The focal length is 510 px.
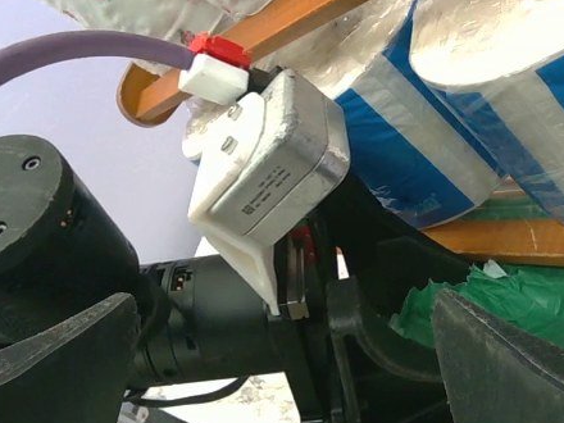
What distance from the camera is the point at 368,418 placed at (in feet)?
0.663

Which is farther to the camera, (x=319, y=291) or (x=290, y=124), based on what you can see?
(x=319, y=291)

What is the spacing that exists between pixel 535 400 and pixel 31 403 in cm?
8.8

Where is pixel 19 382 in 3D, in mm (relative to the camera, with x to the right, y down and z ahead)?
(-46, 30, 88)

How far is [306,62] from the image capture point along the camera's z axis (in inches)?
9.82

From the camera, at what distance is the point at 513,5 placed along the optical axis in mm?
150

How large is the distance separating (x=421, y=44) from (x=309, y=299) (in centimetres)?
10.2

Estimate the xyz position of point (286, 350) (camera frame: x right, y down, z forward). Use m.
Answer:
(0.002, 0.053, 0.188)

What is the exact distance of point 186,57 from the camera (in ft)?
0.552

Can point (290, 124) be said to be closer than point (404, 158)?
Yes

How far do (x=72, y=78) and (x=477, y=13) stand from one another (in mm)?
868

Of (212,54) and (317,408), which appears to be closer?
(212,54)

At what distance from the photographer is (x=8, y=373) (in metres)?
0.089

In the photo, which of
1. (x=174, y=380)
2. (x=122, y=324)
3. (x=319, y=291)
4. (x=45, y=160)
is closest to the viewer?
(x=122, y=324)

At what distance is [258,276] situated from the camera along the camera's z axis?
0.565 feet

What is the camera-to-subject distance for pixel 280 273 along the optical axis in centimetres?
18.2

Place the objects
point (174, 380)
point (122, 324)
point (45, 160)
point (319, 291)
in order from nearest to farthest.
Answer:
point (122, 324), point (45, 160), point (319, 291), point (174, 380)

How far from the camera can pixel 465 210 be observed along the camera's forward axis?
0.259m

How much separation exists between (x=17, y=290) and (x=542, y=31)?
17.2 centimetres

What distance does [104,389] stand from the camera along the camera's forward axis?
12.3cm

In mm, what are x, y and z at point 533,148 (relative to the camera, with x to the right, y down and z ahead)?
(83, -21, 164)

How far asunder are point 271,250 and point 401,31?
0.108 meters

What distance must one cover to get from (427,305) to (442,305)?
11.2cm
